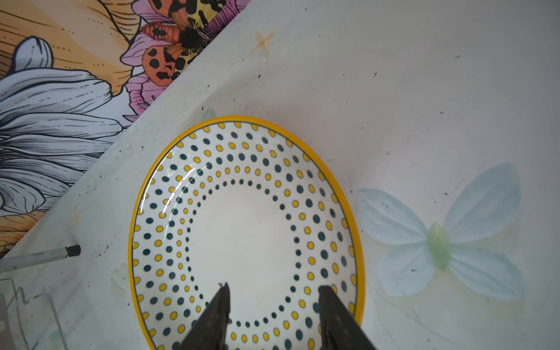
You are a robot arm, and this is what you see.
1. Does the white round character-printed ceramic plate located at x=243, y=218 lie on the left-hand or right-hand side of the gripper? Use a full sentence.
For alignment with the white round character-printed ceramic plate located at x=243, y=218, the direction of travel is left.
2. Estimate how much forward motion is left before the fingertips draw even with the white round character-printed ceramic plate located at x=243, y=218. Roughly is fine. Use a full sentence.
Projected onto the approach axis, the distance from the fingertips to the white round character-printed ceramic plate located at x=243, y=218 comes to 9 cm.
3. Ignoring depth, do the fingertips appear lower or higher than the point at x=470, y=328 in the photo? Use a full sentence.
In the photo, the fingertips appear higher than the point at x=470, y=328.
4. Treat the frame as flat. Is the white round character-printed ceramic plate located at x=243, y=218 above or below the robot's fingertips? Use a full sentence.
The white round character-printed ceramic plate located at x=243, y=218 appears above the robot's fingertips in the frame.
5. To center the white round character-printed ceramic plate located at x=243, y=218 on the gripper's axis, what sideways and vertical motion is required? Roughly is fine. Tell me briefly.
It's 3 cm to the left and 2 cm down.
